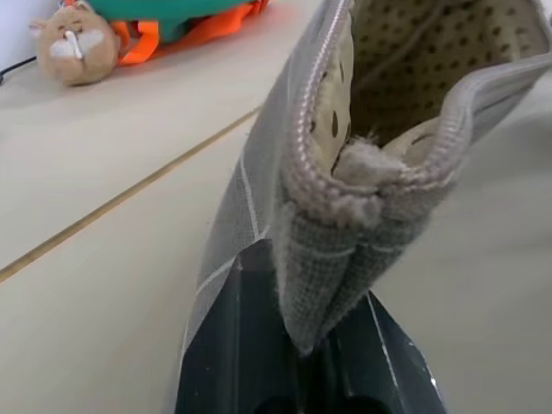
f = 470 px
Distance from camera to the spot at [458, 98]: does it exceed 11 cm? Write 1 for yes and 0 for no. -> 0
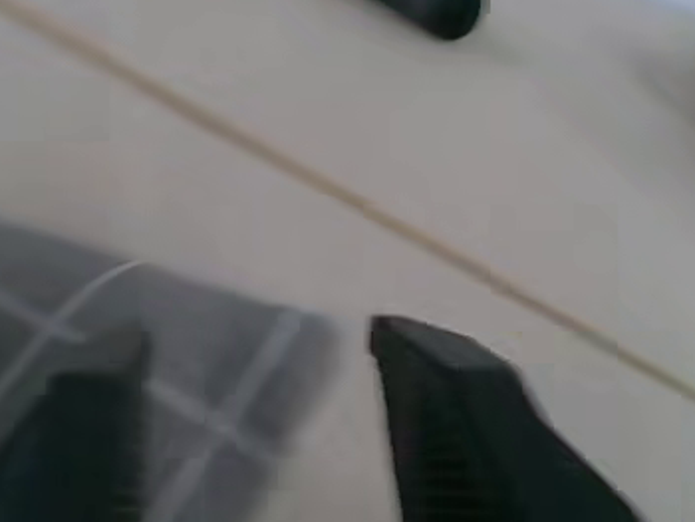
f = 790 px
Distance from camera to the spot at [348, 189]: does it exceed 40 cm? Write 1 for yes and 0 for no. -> 0
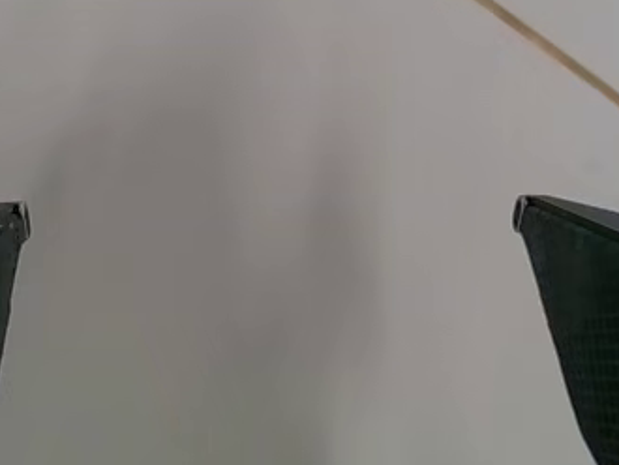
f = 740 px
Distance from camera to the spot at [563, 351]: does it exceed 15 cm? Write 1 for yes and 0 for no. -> 0
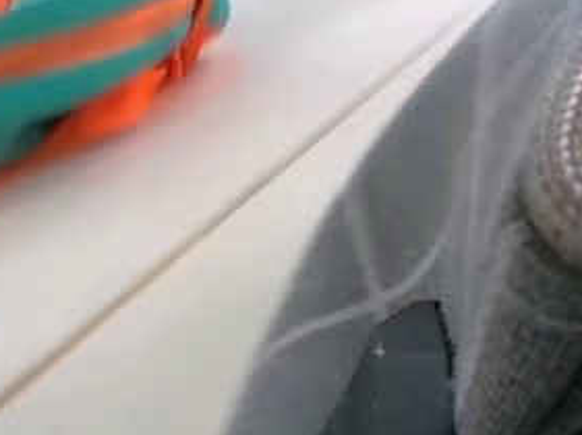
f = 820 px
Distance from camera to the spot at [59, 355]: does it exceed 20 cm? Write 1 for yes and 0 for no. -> 1
